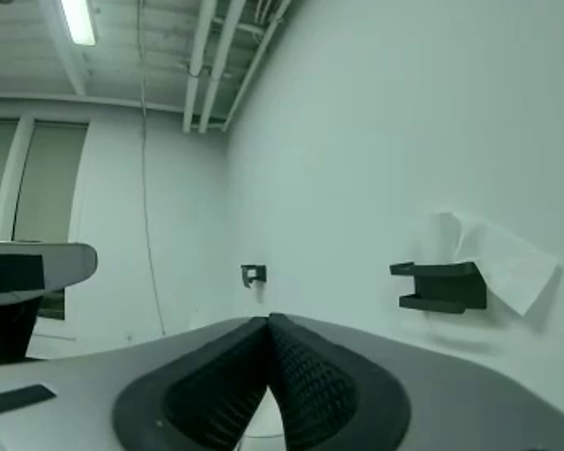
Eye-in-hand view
> If I'm looking through this camera, how far away is the point at (118, 125) (m)?
Roughly 2.05 meters.
> What is the Euclidean distance between the point at (123, 80) and the point at (168, 264) (m)?
Roughly 1.83 meters.
> I want to know how far the point at (143, 312) is from the camera. In m, please.
Roughly 1.93 meters.
> Relative to the camera, is the point at (168, 264) farther off than the point at (450, 296)? Reply YES or NO.
YES.
